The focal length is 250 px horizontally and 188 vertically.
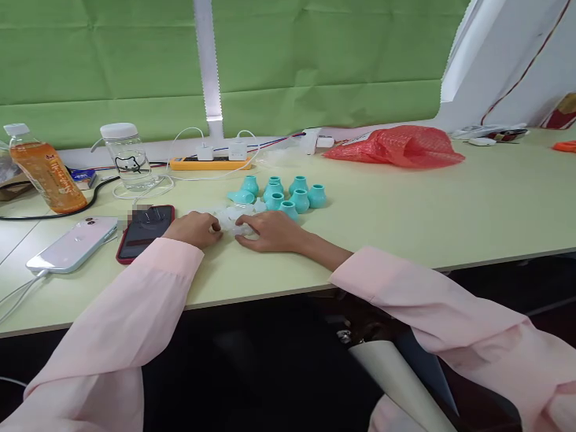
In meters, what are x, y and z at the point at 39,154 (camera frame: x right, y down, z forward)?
(-0.405, -0.132, 0.319)

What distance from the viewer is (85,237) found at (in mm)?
342

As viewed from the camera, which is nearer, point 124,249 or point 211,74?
point 124,249

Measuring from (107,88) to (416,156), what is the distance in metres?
0.82

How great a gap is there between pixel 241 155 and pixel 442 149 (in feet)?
1.53

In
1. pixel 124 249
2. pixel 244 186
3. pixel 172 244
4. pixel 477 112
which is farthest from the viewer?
pixel 477 112

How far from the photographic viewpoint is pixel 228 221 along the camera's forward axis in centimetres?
41.4

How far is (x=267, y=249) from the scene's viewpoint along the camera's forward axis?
1.177ft

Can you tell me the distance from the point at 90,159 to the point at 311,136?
0.65 metres

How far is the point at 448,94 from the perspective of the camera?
0.89m

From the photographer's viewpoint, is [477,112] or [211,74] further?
[477,112]

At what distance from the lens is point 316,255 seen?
358mm

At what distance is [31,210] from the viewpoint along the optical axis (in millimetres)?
408

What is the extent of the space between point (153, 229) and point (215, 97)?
0.51 m

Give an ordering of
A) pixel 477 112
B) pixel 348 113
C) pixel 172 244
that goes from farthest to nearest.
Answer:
pixel 477 112, pixel 348 113, pixel 172 244

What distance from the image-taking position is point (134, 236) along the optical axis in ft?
1.15

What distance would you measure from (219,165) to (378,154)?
0.40m

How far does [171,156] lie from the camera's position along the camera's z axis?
23.91 inches

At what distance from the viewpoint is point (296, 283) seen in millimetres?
331

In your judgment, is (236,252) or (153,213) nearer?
(236,252)

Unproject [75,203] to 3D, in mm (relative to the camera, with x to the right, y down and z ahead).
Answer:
(-410, -30, 404)

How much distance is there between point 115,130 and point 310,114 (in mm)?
539

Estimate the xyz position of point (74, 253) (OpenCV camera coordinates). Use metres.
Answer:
(-0.315, 0.078, 0.314)
